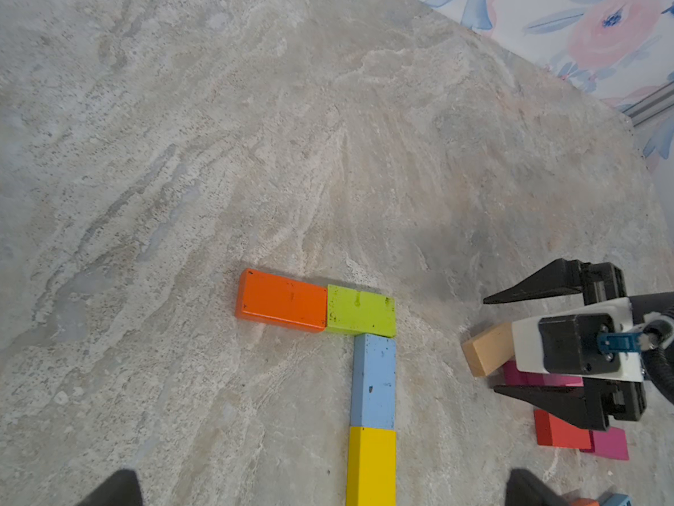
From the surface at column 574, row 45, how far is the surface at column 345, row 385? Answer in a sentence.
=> The distance is about 654 mm.
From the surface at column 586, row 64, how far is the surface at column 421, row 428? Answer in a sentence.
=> The distance is about 670 mm.
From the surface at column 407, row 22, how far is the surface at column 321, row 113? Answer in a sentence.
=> The distance is about 208 mm.
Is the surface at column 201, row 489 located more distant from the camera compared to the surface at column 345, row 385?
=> Nope
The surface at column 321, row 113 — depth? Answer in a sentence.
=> It's roughly 348 mm from the lens.
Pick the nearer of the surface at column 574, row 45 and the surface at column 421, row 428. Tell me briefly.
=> Looks like the surface at column 421, row 428.
